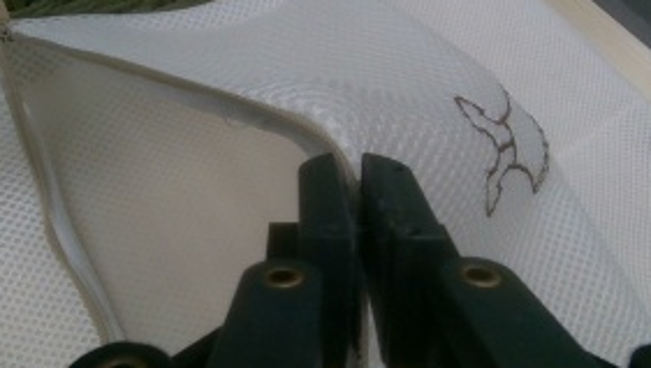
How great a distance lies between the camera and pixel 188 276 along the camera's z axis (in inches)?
9.26

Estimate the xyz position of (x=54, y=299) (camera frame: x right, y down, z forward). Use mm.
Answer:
(-112, 48, 205)

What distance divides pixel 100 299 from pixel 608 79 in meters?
0.36

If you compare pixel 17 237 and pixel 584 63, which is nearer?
pixel 17 237

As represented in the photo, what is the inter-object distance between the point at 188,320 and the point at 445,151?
0.14 metres

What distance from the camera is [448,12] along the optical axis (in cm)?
37.0

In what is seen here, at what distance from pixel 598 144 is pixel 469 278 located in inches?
12.66

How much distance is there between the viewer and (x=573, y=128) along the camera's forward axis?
0.35m

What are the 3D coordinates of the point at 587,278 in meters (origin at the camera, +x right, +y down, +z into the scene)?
(0.120, 0.044, 0.239)

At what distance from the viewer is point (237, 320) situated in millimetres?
61

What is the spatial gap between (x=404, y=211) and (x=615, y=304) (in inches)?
8.06

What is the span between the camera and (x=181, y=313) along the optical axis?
228mm

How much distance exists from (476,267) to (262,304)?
0.03 metres

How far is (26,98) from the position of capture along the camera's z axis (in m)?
0.20

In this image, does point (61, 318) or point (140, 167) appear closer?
point (61, 318)

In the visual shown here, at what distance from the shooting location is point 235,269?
241 mm

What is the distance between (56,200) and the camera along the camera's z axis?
22.0 cm

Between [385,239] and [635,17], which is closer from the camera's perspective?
[385,239]

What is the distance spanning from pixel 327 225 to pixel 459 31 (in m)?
0.32

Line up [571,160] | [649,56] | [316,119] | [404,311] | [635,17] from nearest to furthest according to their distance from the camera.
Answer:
1. [404,311]
2. [316,119]
3. [571,160]
4. [649,56]
5. [635,17]

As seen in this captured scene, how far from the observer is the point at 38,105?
208 mm

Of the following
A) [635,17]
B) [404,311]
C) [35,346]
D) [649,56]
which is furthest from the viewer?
[635,17]

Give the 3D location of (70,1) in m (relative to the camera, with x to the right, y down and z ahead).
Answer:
(-0.136, -0.098, 0.257)
